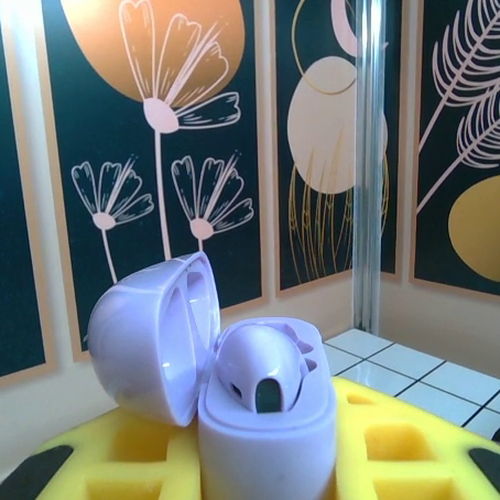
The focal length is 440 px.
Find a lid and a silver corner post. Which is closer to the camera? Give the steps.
Lid: at (154, 323), depth ~ 6.6 cm
Silver corner post: at (368, 226), depth ~ 89.0 cm
Compare the depths: 6.6 < 89.0
Closer to the camera: lid
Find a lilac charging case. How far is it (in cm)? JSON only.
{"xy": [164, 361], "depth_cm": 6.7}
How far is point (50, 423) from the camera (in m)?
0.541
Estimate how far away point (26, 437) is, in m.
0.525
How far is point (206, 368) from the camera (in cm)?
7.5
